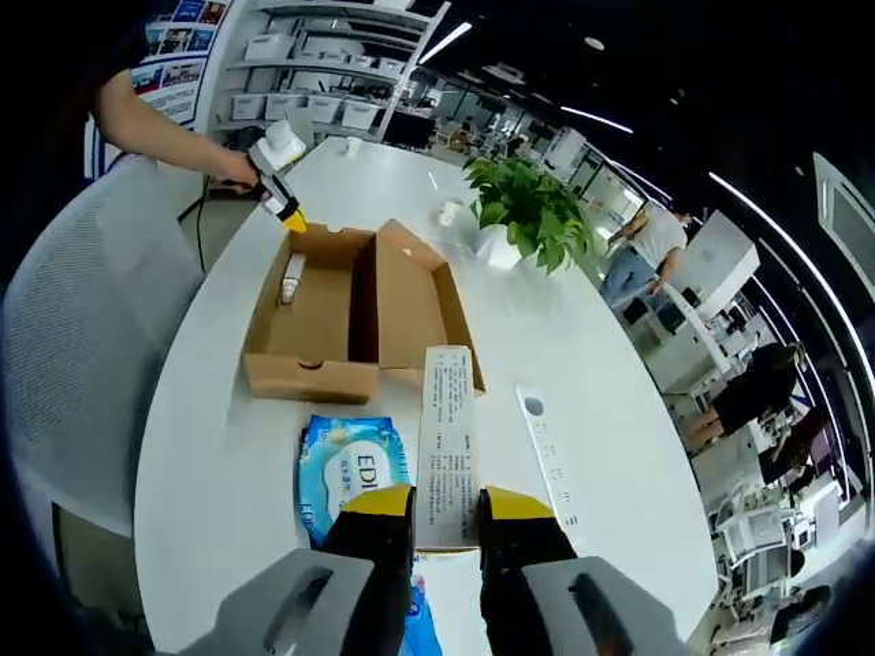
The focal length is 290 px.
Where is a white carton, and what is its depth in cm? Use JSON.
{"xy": [447, 481], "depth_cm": 11.3}
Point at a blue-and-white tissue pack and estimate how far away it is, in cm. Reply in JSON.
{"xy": [350, 457], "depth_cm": 28.0}
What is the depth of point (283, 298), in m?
0.393
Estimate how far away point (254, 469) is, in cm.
25.1
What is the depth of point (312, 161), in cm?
83.2
